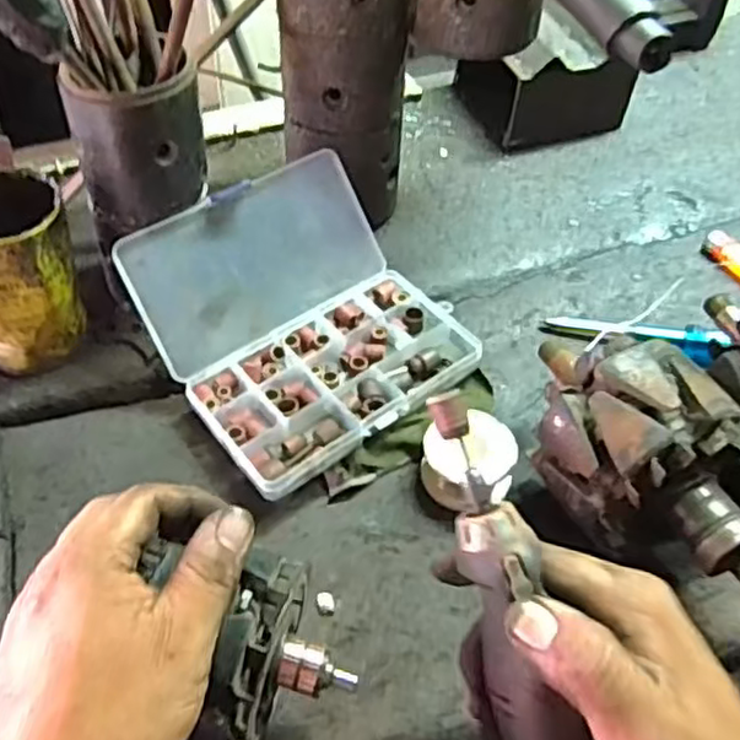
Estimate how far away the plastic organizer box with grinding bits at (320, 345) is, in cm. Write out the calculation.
Opposite edges: (216, 193), (374, 434)
True span ≈ 18.6 cm
Span in the image = √((374 - 216)² + (434 - 193)²) = 288 px
Focal length ≈ 790 px
Depth = focal length × true span / span in the image = 790 × 18.6 / 288 = 51.0 cm
